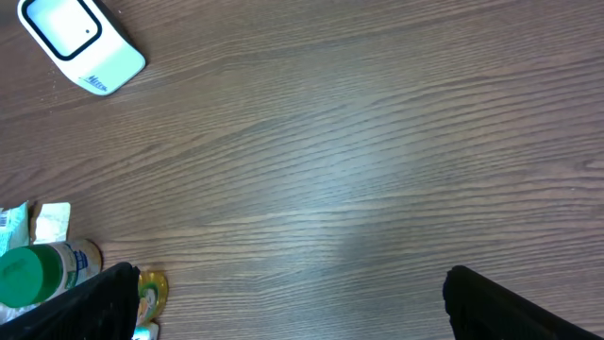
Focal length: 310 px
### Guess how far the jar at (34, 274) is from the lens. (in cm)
33.5 cm

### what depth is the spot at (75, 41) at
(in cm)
38.4 cm

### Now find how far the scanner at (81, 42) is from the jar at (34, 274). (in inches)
11.1 in

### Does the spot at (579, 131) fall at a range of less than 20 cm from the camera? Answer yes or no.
No

